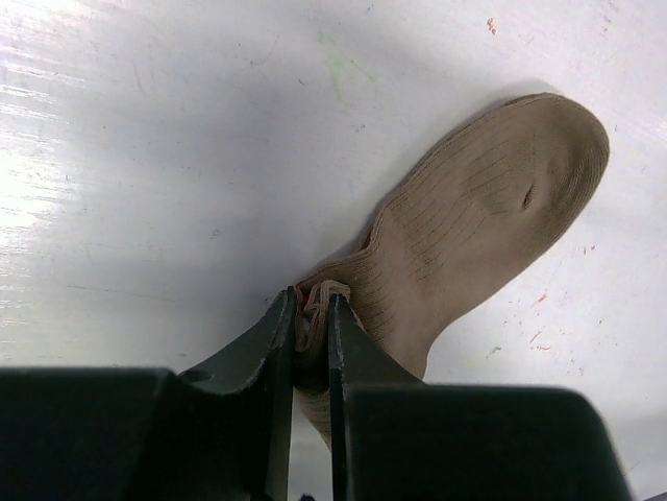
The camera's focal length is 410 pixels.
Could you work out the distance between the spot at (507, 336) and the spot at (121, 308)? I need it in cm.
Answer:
19.6 centimeters.
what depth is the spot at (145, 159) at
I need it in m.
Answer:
0.119 meters.
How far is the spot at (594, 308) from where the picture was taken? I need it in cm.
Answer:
25.7 centimeters.
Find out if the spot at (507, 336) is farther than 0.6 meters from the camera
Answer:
No.
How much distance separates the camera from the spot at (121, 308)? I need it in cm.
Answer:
13.3 centimeters.
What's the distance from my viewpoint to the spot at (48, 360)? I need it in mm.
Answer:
130 millimeters.
